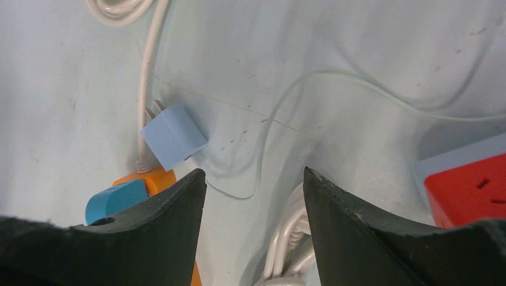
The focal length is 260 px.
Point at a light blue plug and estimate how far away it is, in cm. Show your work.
Pixel: (174, 138)
Edges: (158, 115), (187, 157)
Span in the image = √((187 - 158)² + (157 - 115)²) = 51 px
True span ≈ 4.3 cm
Distance = focal length × true span / span in the image = 260 × 4.3 / 51 = 21.9 cm
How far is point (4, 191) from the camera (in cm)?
32.6
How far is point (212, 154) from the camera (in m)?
0.235
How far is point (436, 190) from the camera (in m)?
0.145
